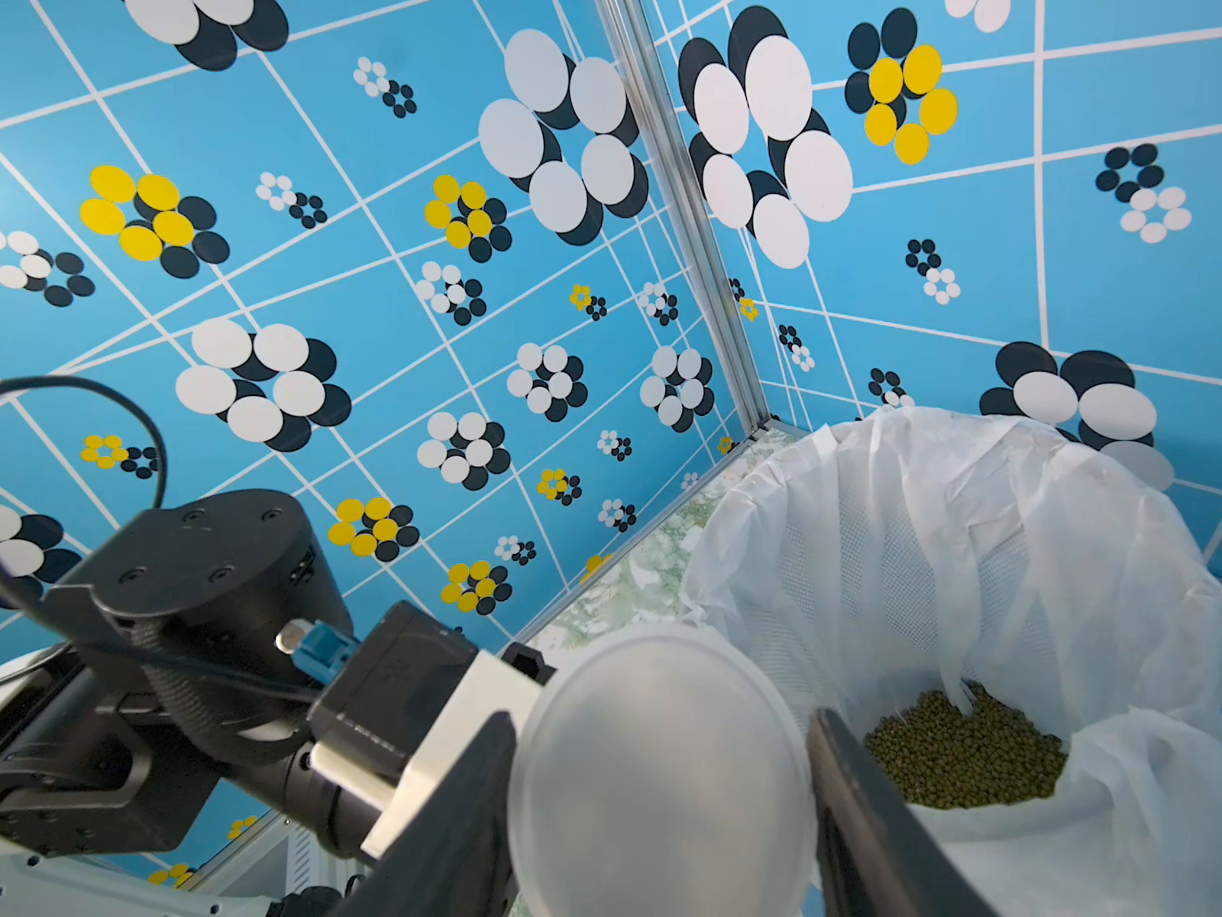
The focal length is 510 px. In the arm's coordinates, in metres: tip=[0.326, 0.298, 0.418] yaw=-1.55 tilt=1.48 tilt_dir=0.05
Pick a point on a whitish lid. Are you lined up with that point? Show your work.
Whitish lid: pixel (657, 792)
Spot straight below the gripper: (649, 740)
Offset right in the image ≈ 0.002 m
Offset up in the image ≈ -0.010 m
Image right, in the arm's axes = (cos(yaw), sin(yaw)) = (cos(-1.55), sin(-1.55)) = (0.021, -1.000)
Image up, in the arm's axes = (-sin(yaw), cos(yaw)) = (1.000, 0.021)
Move = offset right × image right + offset up × image up = 0.002 × (0.021, -1.000) + (-0.010) × (1.000, 0.021) = (-0.010, -0.002) m
Target = tip + move = (0.326, 0.298) + (-0.010, -0.002) = (0.316, 0.296) m
Distance to move = √((-0.010)² + (-0.002)²) = 0.010 m
Lined up (within 0.02 m)? 0.010 < 0.02, so yes
